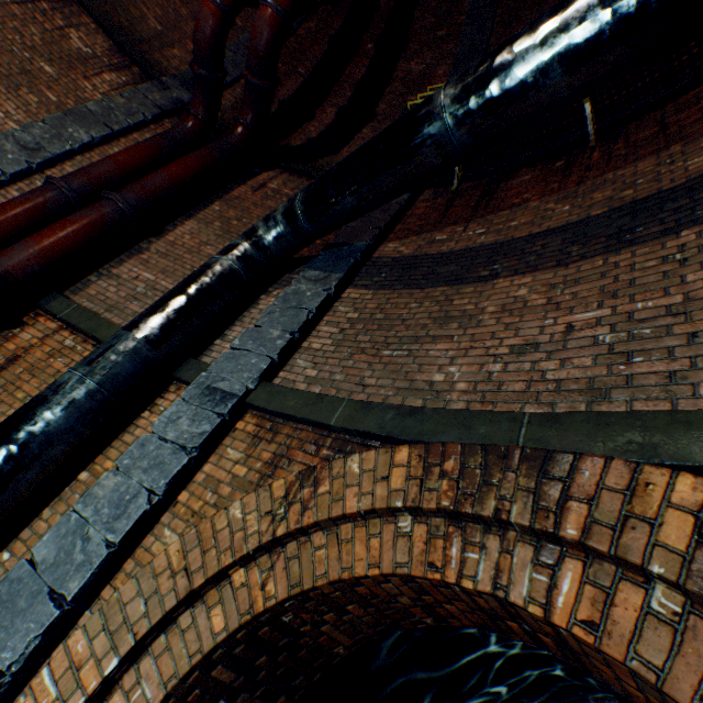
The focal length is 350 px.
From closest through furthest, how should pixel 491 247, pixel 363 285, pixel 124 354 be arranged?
1. pixel 124 354
2. pixel 491 247
3. pixel 363 285

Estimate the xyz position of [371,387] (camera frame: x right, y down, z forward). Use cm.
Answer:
(18, 31, 306)

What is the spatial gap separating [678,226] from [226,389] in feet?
12.8

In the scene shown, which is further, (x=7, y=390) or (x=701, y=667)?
(x=7, y=390)

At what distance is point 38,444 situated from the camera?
293 cm

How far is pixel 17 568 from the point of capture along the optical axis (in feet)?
8.41

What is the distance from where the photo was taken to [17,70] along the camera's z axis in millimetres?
6008

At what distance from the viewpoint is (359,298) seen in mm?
4273

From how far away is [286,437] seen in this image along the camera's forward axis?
2996 mm

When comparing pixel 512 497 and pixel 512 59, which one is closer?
pixel 512 497

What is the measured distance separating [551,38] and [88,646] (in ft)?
15.6

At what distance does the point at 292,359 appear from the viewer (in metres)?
3.78

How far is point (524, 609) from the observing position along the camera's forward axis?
1.48 meters

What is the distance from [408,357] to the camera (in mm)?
3141

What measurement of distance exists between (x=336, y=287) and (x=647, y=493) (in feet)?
11.5

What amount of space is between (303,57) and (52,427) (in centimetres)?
999

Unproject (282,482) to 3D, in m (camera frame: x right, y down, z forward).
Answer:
(-0.48, 0.92, 2.47)

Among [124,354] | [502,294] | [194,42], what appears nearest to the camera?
[502,294]

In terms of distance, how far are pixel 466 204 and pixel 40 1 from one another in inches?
339

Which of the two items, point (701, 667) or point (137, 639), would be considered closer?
point (701, 667)

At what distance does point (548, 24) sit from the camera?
7.51 ft

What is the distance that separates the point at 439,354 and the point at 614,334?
1199 mm

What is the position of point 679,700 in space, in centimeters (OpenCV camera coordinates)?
(100, 106, 107)
